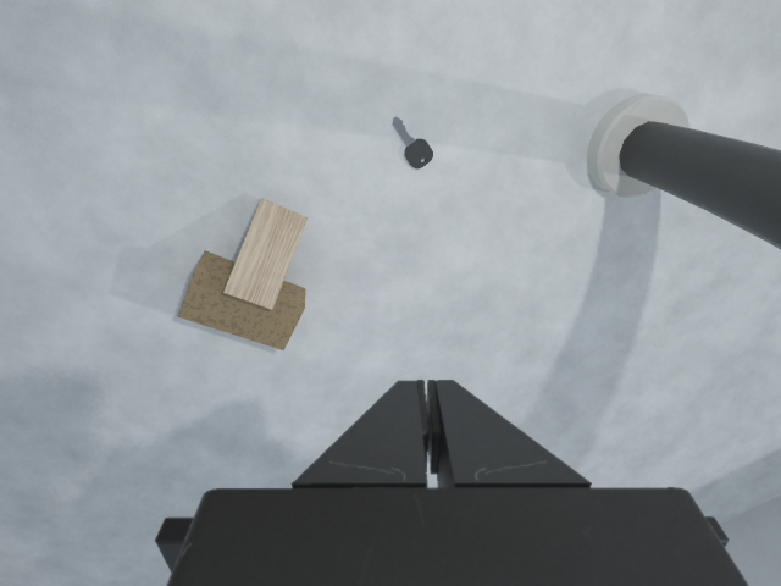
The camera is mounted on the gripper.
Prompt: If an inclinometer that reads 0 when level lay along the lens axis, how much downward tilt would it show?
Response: 60 degrees.

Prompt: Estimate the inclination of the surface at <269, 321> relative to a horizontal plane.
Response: 0 degrees.

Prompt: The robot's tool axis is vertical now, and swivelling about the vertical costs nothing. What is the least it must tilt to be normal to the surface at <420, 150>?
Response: 0 degrees.

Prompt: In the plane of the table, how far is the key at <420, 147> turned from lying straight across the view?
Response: 55 degrees.

